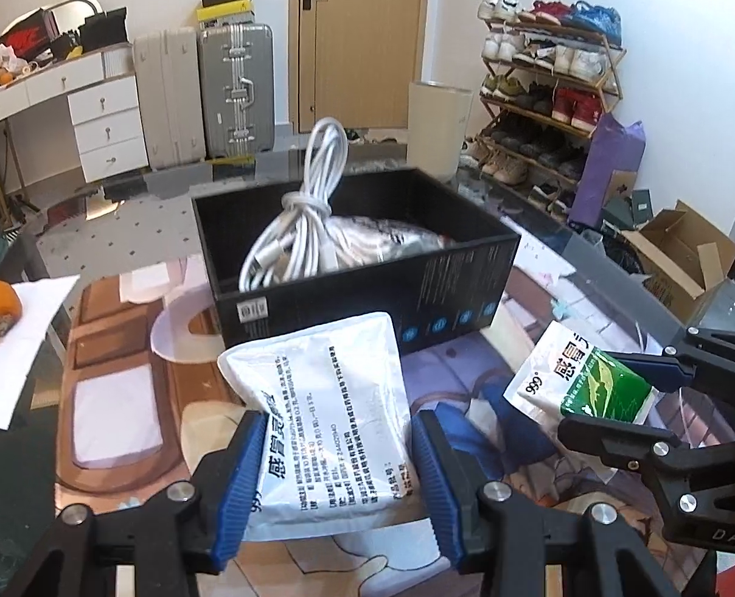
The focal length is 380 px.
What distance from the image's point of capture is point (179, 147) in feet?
5.10

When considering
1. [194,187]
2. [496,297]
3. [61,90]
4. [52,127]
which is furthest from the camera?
[52,127]

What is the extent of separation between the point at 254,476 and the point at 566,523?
0.279 feet

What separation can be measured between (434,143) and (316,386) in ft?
1.36

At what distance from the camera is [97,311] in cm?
23.5

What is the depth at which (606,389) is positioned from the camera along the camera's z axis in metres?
0.15

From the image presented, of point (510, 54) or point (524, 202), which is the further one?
point (510, 54)

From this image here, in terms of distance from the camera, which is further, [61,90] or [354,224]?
[61,90]

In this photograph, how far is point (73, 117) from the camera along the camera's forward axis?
1.17 meters

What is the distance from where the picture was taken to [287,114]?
2147 millimetres

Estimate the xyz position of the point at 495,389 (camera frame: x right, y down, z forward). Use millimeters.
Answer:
(79, 54, 215)

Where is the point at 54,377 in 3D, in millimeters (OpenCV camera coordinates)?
(-211, 50, 182)

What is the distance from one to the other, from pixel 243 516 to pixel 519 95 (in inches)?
73.34

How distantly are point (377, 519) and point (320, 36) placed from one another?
2.48 m

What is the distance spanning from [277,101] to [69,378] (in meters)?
2.31

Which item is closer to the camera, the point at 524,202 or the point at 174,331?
the point at 174,331

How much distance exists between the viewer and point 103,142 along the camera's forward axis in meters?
1.33

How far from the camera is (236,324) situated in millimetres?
155

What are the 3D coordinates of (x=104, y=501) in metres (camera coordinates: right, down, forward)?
(-0.128, 0.099, 0.130)

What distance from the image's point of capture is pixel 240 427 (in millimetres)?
103

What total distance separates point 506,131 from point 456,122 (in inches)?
58.82

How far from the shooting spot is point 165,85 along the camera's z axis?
4.356ft

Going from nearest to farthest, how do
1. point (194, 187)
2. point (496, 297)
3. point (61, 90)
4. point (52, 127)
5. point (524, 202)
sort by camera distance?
point (496, 297) → point (194, 187) → point (524, 202) → point (61, 90) → point (52, 127)
